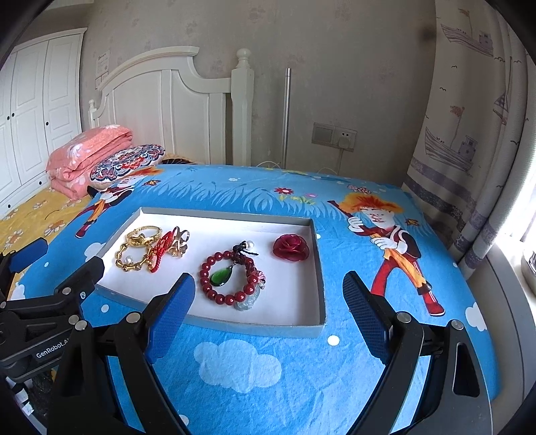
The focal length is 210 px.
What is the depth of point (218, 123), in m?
0.834
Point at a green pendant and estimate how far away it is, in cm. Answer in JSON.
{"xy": [220, 277], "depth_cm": 23.6}
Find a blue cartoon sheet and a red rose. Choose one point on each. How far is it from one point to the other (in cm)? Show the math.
Blue cartoon sheet: at (227, 382), depth ≈ 14.1 cm
Red rose: at (291, 247), depth ≈ 26.2 cm
Offset in the image plane ≈ 12.9 cm
Depth offset = 26.2 − 14.1 = 12.1 cm
Total distance = √(offset in the image plane² + depth offset²) = √(12.9² + 12.1²) = 17.7 cm
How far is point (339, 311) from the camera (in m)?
0.210
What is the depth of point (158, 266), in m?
0.230
